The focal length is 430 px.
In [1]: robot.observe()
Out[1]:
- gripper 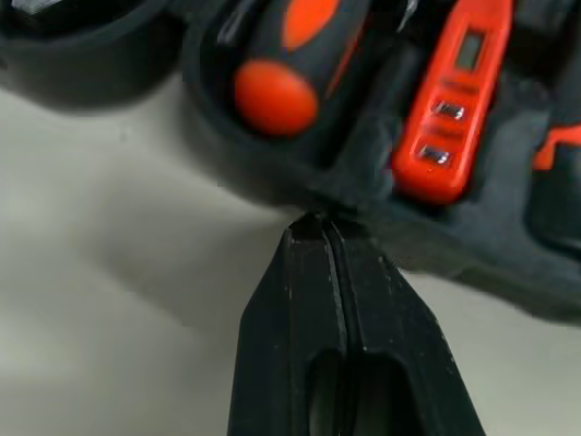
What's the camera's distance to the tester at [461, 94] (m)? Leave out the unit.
0.103

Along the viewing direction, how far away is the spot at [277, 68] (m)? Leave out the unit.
0.094

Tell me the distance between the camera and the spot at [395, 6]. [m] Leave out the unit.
0.124

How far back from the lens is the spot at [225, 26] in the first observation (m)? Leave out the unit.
0.101

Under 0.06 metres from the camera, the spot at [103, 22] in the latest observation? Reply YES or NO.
NO

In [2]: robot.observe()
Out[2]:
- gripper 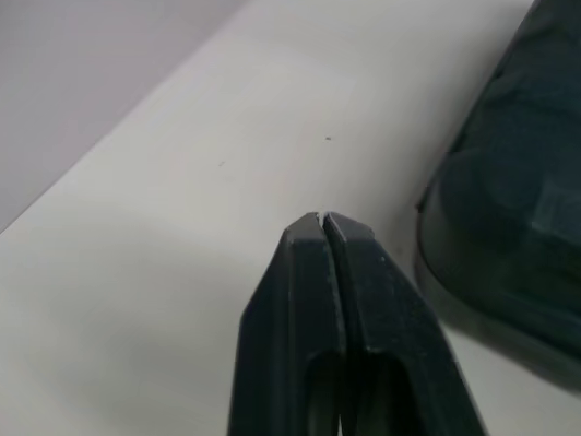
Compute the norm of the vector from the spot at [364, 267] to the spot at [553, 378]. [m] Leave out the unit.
0.117

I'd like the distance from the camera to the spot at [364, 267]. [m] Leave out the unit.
0.071

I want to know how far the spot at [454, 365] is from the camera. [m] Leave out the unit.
0.060

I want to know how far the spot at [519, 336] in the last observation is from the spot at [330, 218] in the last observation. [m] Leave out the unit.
0.093

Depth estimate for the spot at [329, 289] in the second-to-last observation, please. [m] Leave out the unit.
0.068

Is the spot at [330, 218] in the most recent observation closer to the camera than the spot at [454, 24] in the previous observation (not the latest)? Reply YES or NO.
YES

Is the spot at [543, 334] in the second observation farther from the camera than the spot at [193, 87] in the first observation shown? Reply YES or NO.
YES

